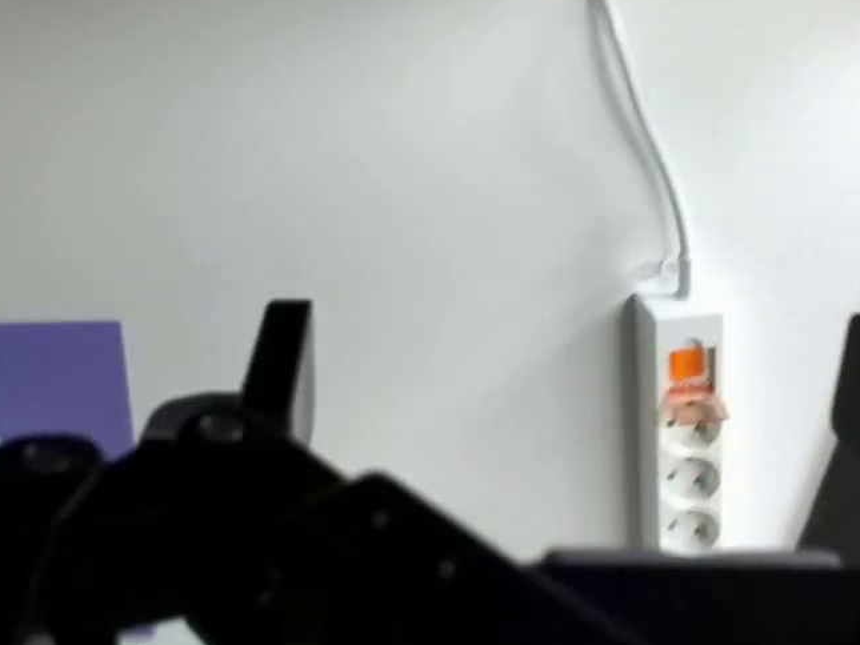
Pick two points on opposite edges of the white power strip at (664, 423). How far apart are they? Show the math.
Physical size ≈ 5.9 cm
Edges: (632, 425), (721, 422)
Apparent size = √((721 − 632)² + (425 − 422)²) = 89 px
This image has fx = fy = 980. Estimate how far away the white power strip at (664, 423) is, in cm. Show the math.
Depth = focal length × physical size / apparent size = 980 × 5.9 / 89 = 65.0 cm
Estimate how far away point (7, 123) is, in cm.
57.7
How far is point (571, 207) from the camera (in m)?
0.625
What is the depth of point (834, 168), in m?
0.630
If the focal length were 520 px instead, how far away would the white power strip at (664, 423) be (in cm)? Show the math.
Depth = focal length × physical size / apparent size = 520 × 5.9 / 89 = 34.5 cm
